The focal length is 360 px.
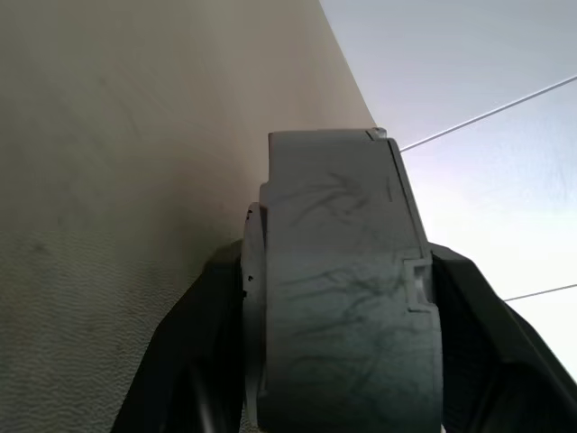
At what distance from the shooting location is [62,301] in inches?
3.31

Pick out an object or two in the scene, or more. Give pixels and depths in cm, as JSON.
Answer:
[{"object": "closed motor housing", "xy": [348, 290], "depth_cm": 6.7}]

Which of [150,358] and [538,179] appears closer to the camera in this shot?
[150,358]

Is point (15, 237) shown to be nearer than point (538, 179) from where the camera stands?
Yes

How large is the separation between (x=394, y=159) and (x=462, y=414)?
5.6cm

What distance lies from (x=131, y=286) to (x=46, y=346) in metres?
0.026

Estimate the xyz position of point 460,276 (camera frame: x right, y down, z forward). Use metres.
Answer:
(0.035, 0.012, 0.072)

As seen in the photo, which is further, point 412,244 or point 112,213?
point 112,213

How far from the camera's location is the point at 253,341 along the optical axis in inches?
2.82

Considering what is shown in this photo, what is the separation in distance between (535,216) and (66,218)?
856 millimetres

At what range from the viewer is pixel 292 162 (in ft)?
0.289

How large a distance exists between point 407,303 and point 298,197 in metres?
0.032

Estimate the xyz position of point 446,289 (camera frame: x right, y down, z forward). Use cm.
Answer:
(3.3, 1.4, 7.2)

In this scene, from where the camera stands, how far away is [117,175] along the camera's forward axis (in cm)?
11.1

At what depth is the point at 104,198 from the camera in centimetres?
10.4

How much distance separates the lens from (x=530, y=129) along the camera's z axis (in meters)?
0.650

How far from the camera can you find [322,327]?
6.5 cm

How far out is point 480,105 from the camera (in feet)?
2.127
